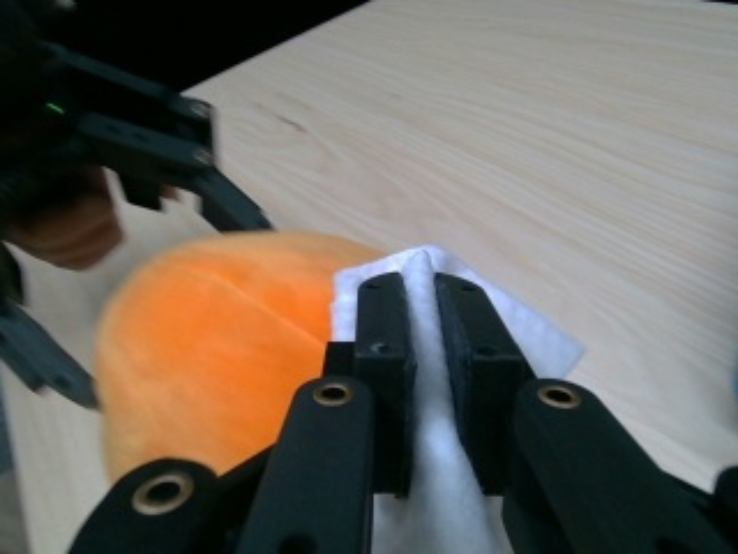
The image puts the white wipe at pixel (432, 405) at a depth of 3.3 in.
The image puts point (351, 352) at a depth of 3.4 in.
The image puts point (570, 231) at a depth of 10.8 in.
